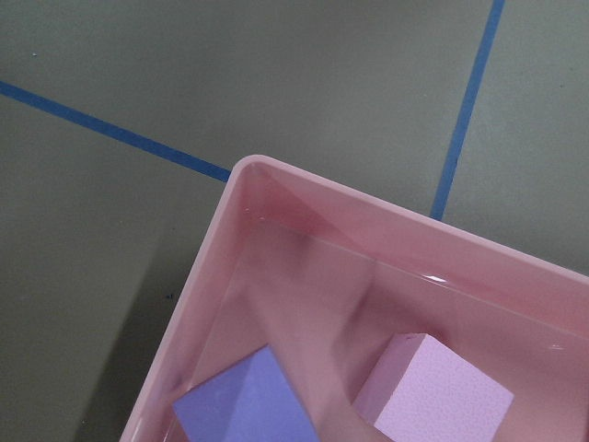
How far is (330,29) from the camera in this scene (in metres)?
0.366

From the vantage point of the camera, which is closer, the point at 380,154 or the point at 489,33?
the point at 380,154

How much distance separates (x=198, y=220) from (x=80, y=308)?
0.104 metres

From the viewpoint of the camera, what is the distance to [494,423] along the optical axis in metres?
0.243

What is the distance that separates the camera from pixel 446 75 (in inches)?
14.31

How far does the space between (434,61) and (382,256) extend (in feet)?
0.591

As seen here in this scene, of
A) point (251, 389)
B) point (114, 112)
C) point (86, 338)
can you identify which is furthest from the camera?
point (114, 112)

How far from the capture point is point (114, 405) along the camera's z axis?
29.3cm

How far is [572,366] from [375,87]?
0.264 meters

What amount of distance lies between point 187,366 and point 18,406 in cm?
12.5

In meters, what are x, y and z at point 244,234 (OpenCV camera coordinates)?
(-0.036, 0.008, 0.304)

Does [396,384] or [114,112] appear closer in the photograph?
[396,384]

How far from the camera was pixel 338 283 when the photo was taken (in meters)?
0.317

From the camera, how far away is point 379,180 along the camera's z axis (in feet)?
1.115

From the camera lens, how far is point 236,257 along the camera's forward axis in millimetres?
307

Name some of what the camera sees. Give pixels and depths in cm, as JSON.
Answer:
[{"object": "pink block", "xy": [433, 391], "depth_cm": 24.4}, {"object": "purple block", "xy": [243, 405], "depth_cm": 24.1}]

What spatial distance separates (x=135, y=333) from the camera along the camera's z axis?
0.995 ft

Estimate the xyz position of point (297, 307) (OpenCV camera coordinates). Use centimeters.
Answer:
(0.2, 6.1, 31.2)
